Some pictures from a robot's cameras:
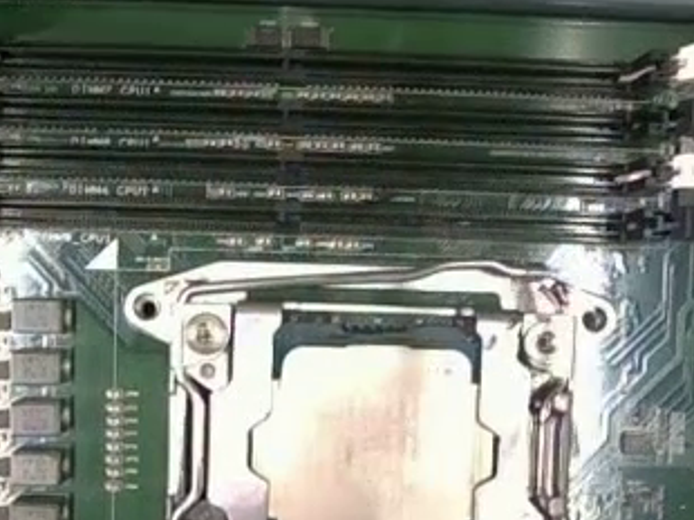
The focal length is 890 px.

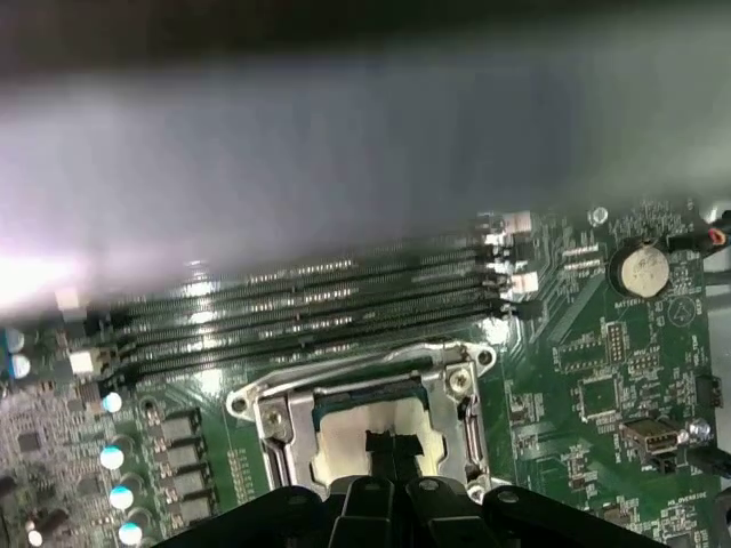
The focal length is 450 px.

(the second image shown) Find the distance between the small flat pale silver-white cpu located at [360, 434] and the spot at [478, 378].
roughly 5.1 cm

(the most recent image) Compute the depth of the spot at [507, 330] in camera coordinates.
roughly 17.7 cm

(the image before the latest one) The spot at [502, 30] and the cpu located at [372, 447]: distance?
roughly 9.1 cm

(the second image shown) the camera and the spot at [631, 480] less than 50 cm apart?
yes

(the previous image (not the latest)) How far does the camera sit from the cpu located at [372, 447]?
roughly 18.0 cm

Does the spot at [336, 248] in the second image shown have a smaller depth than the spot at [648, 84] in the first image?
yes

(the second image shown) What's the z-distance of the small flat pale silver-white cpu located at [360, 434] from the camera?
roughly 16.7 cm

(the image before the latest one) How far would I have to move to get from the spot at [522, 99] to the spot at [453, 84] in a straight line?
roughly 1.5 cm

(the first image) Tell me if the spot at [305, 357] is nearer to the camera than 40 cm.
yes

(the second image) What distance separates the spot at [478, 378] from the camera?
roughly 17.7 cm

